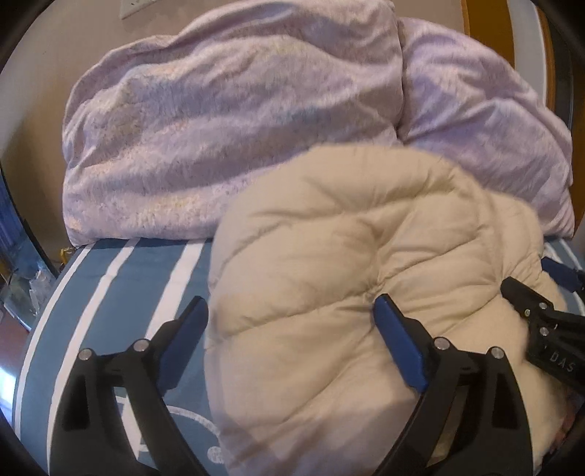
**From the camera's point of view, is point [234, 353] more than 49 mm away?**
yes

**Need depth of point [405, 109] from the camera.**
~261 mm

**Tell me the distance from the camera to point [440, 338].**
~69 mm

**how much deeper in the frame is point [329, 198] than point [248, 330]**
~25 mm

**Let me know the depth of point [333, 246].**
~118 mm

**Depth of point [154, 197] from the viewer?**
~273 mm

**How far does point [154, 197] sit from point [248, 330]?**
~262 mm

